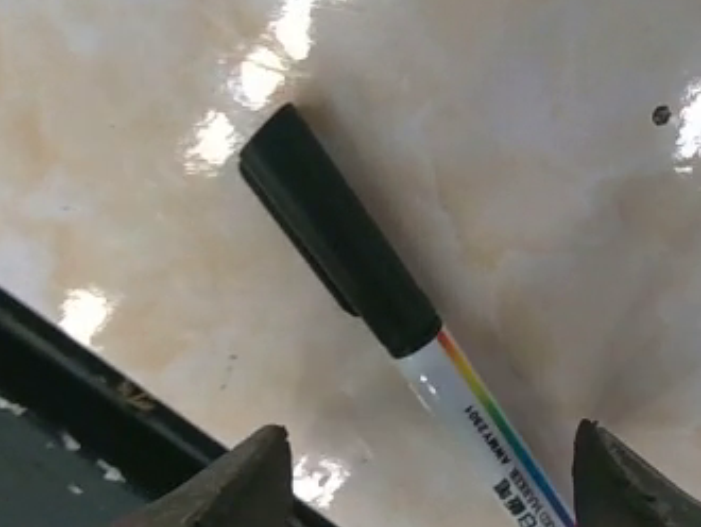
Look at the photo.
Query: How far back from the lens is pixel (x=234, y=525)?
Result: 0.111 m
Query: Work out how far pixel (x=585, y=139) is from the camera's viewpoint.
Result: 0.128 m
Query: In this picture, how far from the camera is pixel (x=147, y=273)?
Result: 0.152 m
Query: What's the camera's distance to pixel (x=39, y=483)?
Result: 0.172 m
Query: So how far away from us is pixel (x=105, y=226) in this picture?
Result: 0.149 m
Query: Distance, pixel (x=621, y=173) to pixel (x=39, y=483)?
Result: 0.128 m
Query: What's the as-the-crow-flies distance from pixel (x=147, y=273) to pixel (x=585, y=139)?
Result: 0.078 m
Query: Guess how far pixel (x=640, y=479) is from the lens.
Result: 0.110 m
